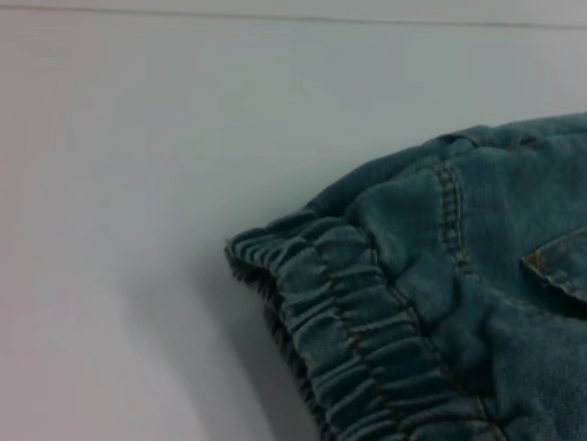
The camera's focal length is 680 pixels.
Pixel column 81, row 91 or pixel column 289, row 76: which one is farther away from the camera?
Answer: Pixel column 289, row 76 is the more distant one.
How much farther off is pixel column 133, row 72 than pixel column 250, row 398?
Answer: Looks like 111 millimeters.
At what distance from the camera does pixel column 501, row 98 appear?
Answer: Around 420 millimeters.
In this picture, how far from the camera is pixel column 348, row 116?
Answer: Maybe 360 millimeters.
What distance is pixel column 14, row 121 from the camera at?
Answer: I'd estimate 289 millimeters.
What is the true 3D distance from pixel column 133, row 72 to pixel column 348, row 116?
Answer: It's about 112 millimeters.
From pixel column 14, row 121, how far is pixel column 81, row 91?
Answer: It's about 38 millimeters.
